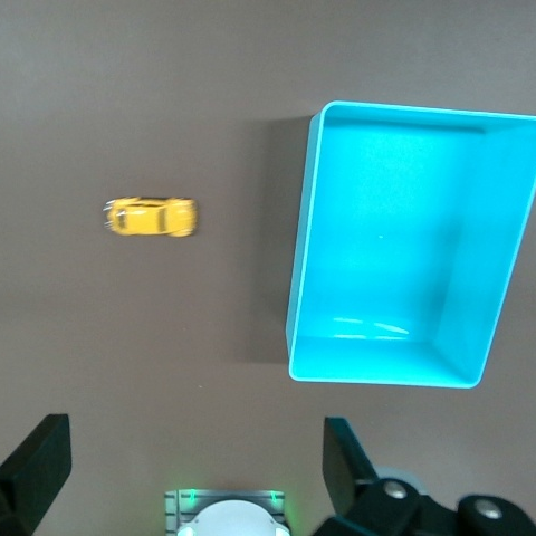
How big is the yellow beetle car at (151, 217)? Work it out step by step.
Real size ≈ 11.9 cm
Opposite edges: (105, 217), (195, 217)
Size in pixels = 195 − 105 = 90 px
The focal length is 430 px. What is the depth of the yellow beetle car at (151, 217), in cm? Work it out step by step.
Depth = focal length × real size / size in pixels = 430 × 11.9 / 90 = 56.9 cm
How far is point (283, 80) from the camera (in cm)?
51.5
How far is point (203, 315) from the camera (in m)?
0.61
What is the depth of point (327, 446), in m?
0.14
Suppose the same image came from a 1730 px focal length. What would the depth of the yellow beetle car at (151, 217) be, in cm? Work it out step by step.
Depth = focal length × real size / size in pixels = 1730 × 11.9 / 90 = 228.7 cm
